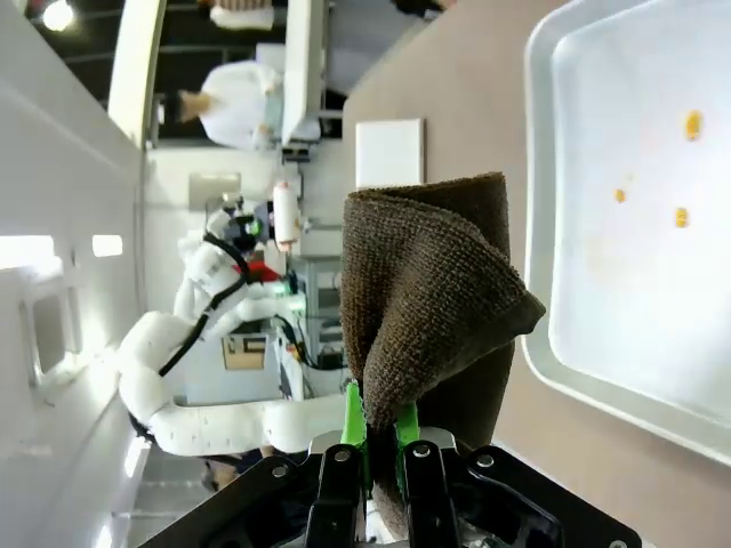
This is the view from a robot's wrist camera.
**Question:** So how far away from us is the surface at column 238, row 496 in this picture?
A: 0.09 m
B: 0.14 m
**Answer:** A

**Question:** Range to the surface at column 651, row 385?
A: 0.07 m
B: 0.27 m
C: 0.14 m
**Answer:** B

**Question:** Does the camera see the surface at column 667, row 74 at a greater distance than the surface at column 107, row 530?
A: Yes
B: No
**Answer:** B

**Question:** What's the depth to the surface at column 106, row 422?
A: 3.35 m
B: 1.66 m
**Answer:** A

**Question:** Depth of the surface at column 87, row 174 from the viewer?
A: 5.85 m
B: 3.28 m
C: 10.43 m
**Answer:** B

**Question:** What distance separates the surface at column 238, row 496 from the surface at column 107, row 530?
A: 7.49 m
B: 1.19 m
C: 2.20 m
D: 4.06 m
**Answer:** D

